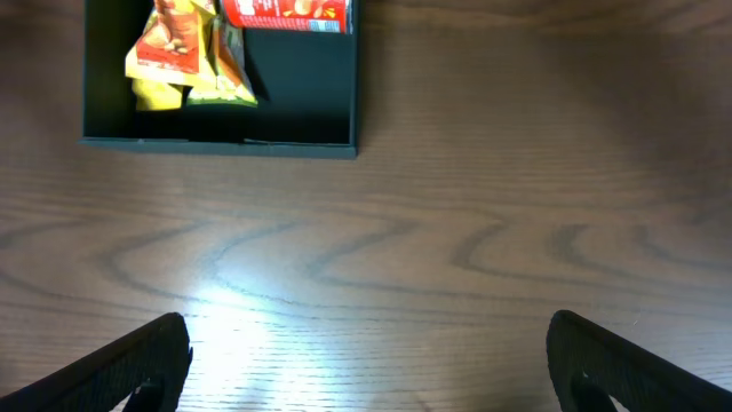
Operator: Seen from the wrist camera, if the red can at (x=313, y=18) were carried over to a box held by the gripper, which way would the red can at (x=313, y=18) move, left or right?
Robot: Right.
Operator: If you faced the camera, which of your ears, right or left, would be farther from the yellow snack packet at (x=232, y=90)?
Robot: Left.
